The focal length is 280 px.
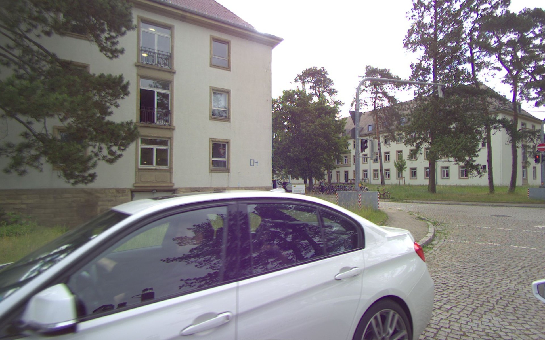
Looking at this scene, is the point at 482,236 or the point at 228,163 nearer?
the point at 482,236

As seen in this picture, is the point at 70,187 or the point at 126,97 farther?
the point at 126,97

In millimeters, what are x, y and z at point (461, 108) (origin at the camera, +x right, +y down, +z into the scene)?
(17237, -5636, 25785)

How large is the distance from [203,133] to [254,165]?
432 centimetres

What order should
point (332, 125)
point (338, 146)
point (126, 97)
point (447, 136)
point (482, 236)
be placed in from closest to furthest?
point (482, 236) < point (126, 97) < point (447, 136) < point (332, 125) < point (338, 146)

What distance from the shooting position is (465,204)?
55.4ft

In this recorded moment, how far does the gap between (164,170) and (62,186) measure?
5214mm

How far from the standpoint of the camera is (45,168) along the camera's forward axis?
1454cm

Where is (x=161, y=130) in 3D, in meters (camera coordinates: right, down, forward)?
(-7.08, -2.53, 17.50)

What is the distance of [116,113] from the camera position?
53.3 ft

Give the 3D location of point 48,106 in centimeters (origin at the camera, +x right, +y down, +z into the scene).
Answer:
(-634, -175, 782)

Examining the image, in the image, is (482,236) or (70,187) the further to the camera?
(70,187)

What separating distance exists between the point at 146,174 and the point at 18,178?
584cm

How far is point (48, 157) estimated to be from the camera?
339 inches

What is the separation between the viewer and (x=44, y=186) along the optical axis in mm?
14524

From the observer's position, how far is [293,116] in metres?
35.6

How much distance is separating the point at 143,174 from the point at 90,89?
7.01m

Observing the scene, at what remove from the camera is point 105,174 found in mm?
15901

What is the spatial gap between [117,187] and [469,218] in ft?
58.5

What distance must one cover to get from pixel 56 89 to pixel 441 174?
54750 millimetres

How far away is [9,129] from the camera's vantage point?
13.9 m

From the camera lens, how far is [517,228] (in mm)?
8959

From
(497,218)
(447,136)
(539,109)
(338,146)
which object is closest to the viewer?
(497,218)
